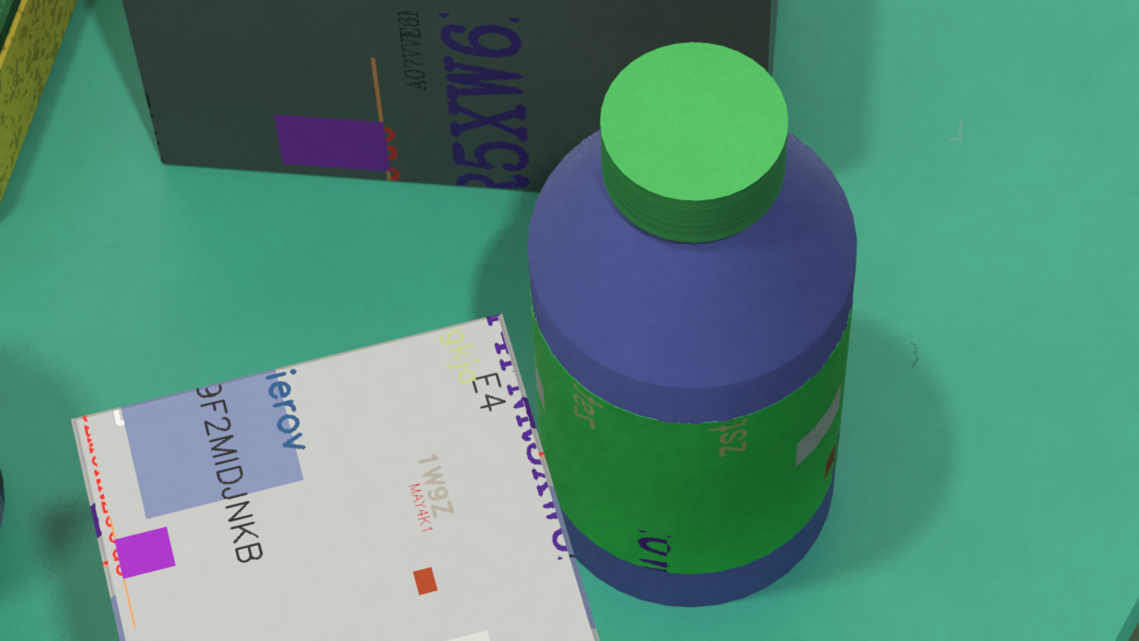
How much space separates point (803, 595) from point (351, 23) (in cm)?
13.7

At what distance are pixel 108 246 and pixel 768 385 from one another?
0.17 m

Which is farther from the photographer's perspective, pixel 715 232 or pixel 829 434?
pixel 829 434

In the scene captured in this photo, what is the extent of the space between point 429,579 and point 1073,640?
209 mm

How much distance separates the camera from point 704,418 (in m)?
0.56

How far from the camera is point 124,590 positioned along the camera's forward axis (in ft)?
1.47

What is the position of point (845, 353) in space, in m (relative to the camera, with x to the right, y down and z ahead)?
(0.048, 0.006, 0.584)

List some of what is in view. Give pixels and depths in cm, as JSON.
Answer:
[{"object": "bottle", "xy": [691, 331], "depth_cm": 54.6}]

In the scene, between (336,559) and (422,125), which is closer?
(336,559)

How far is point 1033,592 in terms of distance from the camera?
627 mm

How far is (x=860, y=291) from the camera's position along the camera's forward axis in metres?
0.66

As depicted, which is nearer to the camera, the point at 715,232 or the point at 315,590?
the point at 315,590

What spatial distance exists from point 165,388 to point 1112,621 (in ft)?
0.62

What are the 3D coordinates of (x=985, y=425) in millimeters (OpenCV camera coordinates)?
(81, 20, 645)

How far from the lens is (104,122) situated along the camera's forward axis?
684mm

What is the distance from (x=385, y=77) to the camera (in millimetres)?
642

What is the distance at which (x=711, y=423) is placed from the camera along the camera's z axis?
56.3 cm

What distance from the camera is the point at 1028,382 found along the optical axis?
64.9cm
